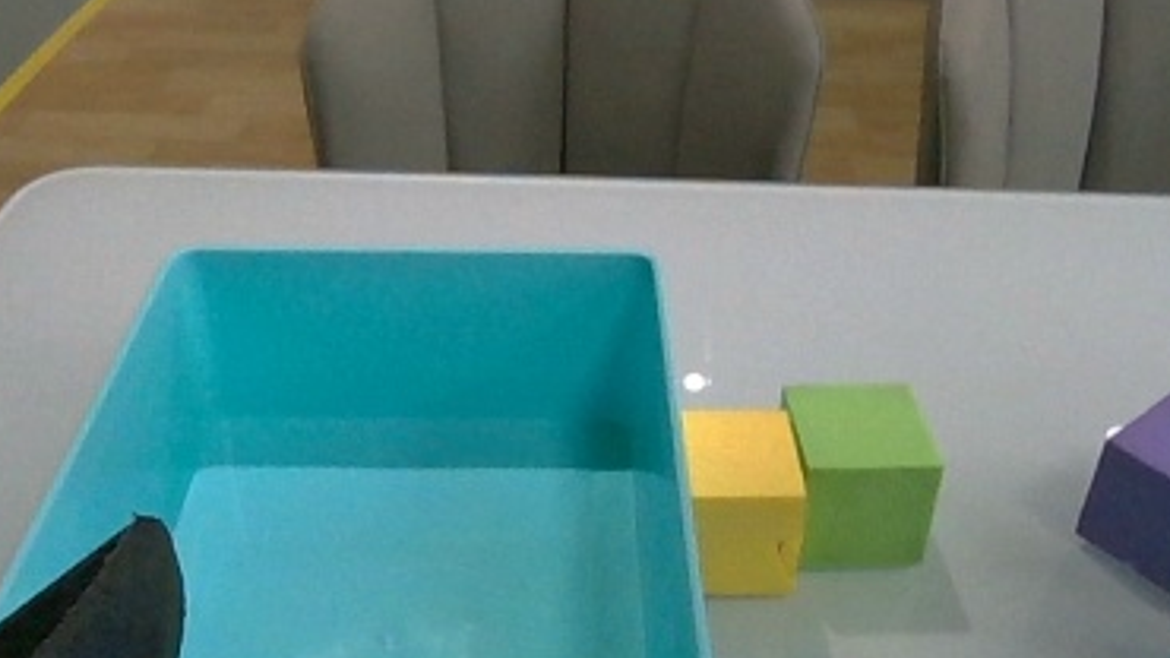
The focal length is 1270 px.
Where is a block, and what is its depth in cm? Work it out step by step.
Pixel: (871, 460)
Edges: (861, 385), (869, 565)
Span in the image = √((869 − 861)² + (565 − 385)²) = 180 px
Physical span ≈ 8.1 cm
Distance from the camera = focal length × physical span ÷ span in the image = 1270 × 8.1 ÷ 180 = 57.1 cm
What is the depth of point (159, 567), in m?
0.096
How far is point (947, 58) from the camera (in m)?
1.019
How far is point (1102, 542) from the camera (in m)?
0.583
